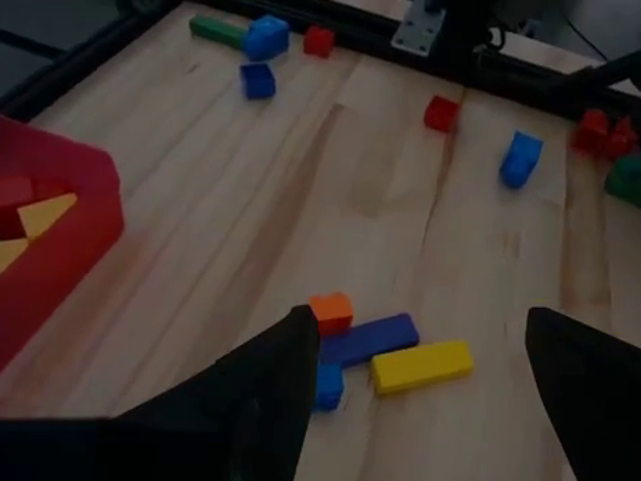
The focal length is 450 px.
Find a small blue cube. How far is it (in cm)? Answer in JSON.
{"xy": [266, 40], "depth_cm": 52.7}
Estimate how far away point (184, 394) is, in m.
0.06
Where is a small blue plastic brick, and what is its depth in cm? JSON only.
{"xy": [525, 151], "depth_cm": 47.0}
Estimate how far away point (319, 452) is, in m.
0.29
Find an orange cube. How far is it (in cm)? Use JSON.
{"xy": [331, 305], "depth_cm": 32.6}
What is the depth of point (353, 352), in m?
0.33
